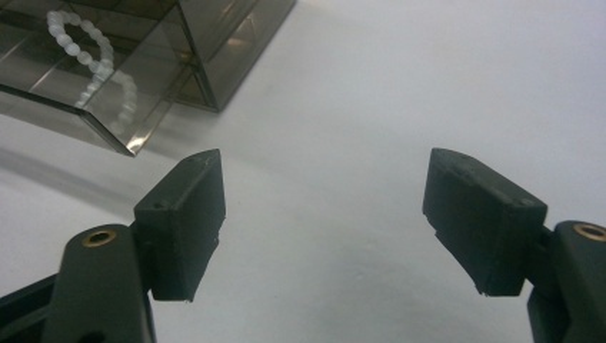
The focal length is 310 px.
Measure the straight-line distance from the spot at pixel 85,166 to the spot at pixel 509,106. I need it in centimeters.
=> 25.2 centimeters
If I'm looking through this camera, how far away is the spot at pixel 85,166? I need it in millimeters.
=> Close to 176 millimeters.
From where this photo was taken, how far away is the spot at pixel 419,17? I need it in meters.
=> 0.234 meters, roughly.
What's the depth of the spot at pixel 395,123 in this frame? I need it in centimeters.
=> The camera is 18.3 centimeters from the spot at pixel 395,123.
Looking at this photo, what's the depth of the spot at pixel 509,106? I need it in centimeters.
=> Approximately 18.6 centimeters.
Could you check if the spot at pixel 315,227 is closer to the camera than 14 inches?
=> yes
